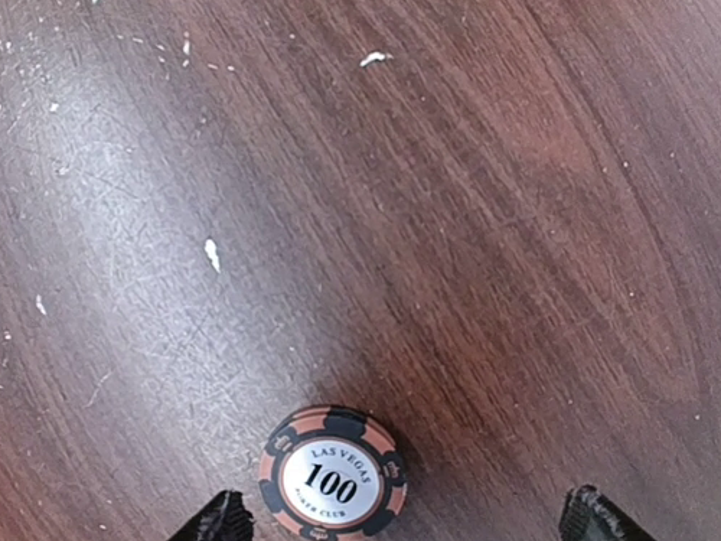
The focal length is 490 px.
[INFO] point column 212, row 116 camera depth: 12.8 cm
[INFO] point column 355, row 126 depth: 12.5 cm
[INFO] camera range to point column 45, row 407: 13.5 cm
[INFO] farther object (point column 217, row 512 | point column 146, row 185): Point column 146, row 185
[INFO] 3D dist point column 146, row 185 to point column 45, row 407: 8.2 cm
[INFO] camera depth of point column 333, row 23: 12.5 cm
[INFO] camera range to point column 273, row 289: 12.8 cm
